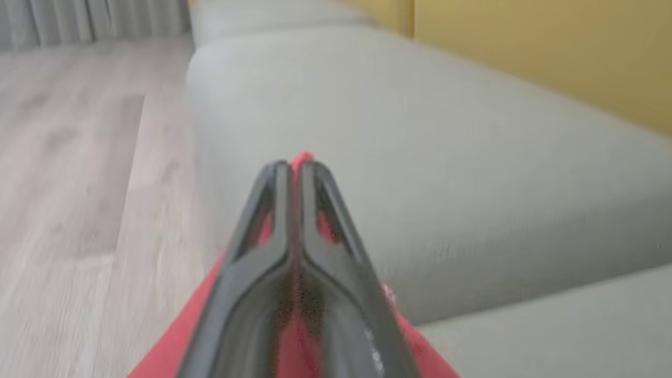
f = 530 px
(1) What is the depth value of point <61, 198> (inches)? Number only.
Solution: 52.2
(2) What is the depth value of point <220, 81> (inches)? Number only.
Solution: 41.7
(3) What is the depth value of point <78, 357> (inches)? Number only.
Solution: 33.8
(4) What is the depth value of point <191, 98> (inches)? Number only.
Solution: 50.2
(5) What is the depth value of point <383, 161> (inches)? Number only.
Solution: 25.0
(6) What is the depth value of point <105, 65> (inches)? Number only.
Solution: 102.7
